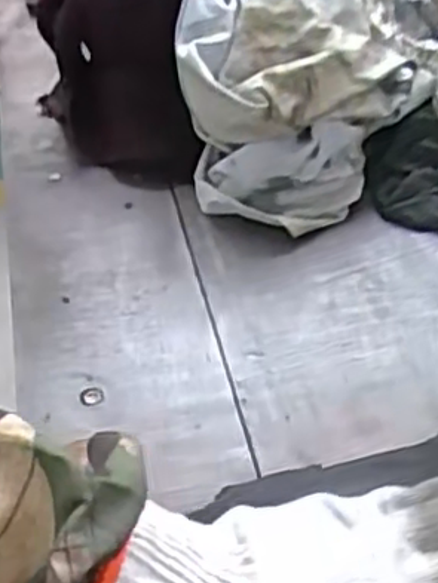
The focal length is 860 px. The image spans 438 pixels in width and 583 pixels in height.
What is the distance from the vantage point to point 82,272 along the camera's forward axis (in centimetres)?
49.9

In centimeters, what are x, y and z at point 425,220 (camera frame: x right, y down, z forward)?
(12.2, -4.2, 50.1)

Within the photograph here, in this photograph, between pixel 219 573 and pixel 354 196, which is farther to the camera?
pixel 354 196

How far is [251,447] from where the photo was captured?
15.55 inches

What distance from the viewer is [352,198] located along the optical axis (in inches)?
20.50

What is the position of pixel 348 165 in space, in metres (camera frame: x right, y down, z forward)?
(0.079, -0.076, 0.522)

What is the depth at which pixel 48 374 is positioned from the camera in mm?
446

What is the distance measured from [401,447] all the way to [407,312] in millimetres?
87

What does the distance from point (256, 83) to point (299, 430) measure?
0.221 m

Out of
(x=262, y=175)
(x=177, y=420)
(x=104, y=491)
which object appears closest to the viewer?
(x=104, y=491)

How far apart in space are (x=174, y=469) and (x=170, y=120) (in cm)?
32.4

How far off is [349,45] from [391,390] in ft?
0.768

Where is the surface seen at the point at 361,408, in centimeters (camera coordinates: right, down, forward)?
(6.8, 5.6, 40.5)

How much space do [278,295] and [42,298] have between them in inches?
5.23

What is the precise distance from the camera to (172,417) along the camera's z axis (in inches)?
16.23

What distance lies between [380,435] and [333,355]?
0.055m

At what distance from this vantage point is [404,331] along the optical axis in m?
0.438

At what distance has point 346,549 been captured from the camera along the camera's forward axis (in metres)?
0.299

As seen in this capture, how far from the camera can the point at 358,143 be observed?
0.528m

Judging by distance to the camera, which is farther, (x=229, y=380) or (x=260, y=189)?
(x=260, y=189)

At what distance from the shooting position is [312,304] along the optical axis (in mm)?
461

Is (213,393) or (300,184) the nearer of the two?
(213,393)

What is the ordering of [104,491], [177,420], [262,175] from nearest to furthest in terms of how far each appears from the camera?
[104,491] < [177,420] < [262,175]
